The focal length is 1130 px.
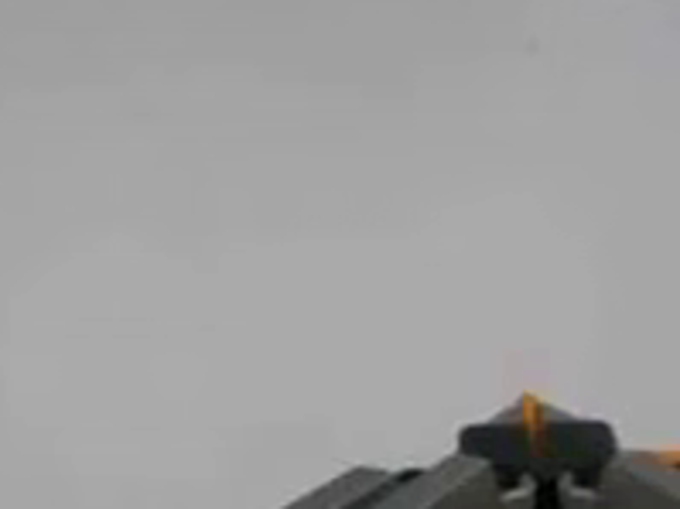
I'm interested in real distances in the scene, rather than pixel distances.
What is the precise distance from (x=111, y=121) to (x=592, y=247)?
5.92 inches

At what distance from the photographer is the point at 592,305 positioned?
0.276m

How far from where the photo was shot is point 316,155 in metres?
0.334

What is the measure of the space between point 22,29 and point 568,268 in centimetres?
21.6

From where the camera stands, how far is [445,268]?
288 mm

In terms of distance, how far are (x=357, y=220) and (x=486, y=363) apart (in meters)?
0.065

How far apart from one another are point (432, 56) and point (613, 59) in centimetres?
6.5

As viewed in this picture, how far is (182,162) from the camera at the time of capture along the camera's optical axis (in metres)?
0.329

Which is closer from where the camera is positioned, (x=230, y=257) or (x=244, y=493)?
(x=244, y=493)

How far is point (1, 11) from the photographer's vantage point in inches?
16.13

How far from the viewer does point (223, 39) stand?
1.296 ft

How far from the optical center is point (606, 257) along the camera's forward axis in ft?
0.959

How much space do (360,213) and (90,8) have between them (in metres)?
0.162

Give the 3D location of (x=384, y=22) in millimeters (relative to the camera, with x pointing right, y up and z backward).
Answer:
(17, 85, -408)

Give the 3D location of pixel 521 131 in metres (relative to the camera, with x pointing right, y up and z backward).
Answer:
(0.057, 0.038, -0.346)

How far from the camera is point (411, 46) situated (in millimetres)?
392

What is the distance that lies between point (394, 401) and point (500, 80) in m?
0.157

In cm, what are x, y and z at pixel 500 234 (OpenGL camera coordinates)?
(4.4, 0.6, -30.1)

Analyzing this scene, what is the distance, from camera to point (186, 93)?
1.188 feet
